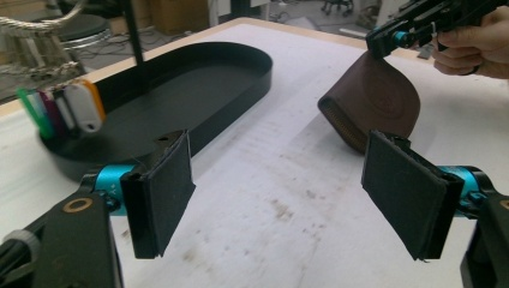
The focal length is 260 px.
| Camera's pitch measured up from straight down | 50° |
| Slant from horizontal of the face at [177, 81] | 2° |
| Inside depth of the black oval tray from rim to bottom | 0.03 m |
